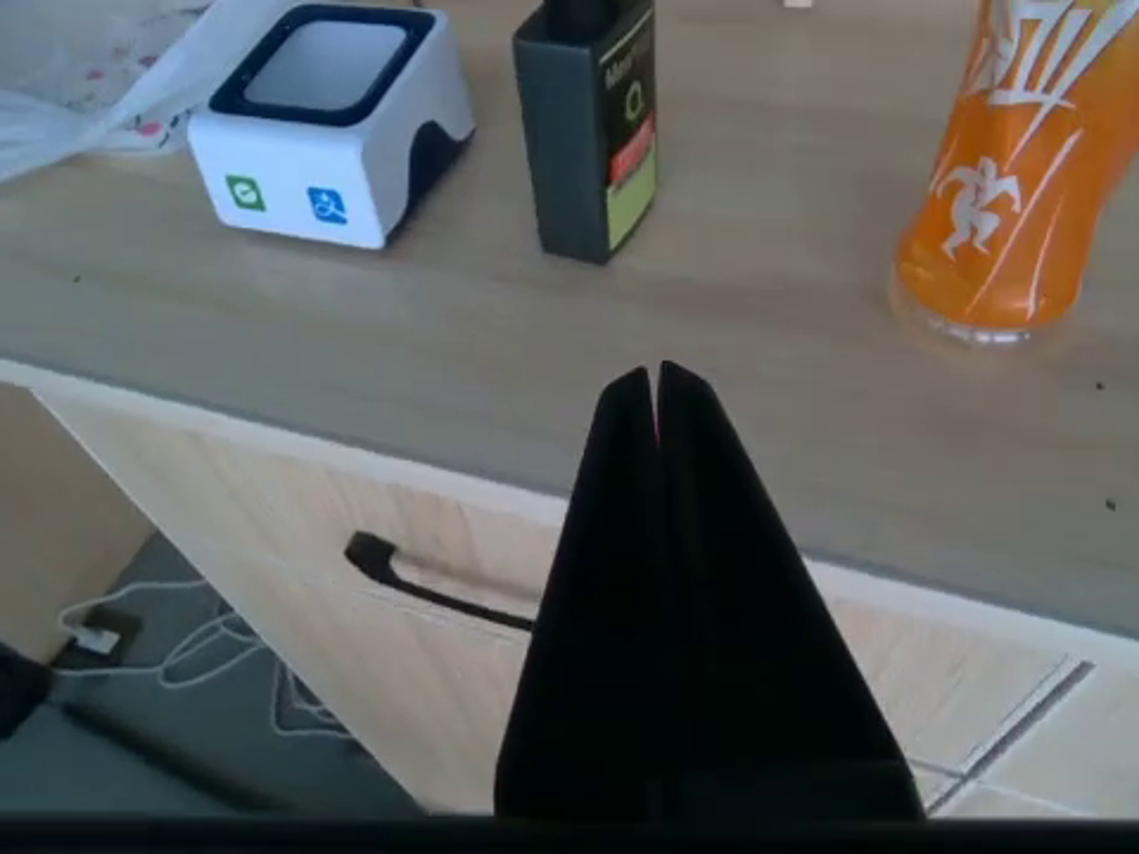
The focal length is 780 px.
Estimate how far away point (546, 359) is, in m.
0.327
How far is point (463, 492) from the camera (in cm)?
30.2
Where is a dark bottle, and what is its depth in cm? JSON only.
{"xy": [589, 131], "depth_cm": 30.2}
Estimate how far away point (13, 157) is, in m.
0.421
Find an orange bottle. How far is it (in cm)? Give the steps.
Location: (1028, 164)
Opposite edges: (956, 98), (1117, 179)
Size in pixels = √((1117 - 956)² + (179 - 98)²) = 180 px
Actual size ≈ 5.6 cm
Distance = focal length · actual size / size in pixels = 780 · 5.6 / 180 = 24.3 cm
